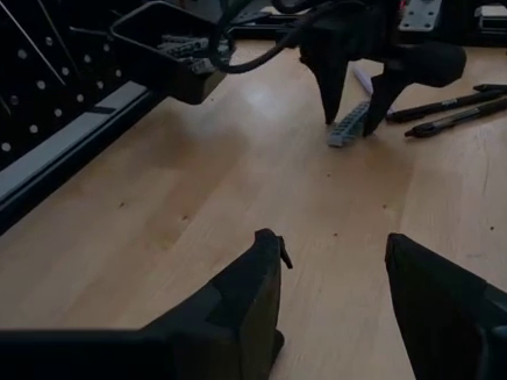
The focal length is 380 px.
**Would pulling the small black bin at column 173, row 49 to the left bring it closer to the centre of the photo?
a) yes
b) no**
b

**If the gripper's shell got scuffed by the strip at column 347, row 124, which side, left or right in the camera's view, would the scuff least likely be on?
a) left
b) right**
a

